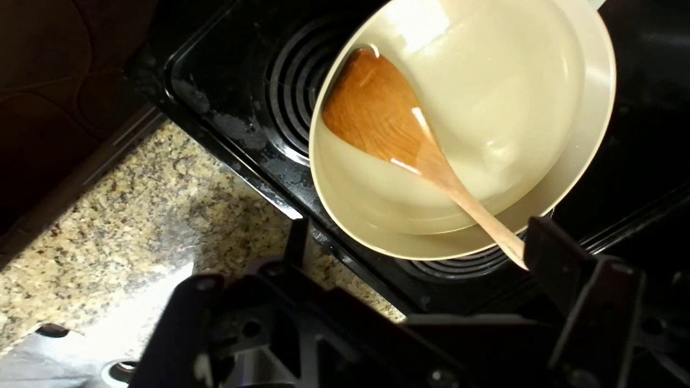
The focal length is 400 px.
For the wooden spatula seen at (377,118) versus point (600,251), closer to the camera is the wooden spatula seen at (377,118).
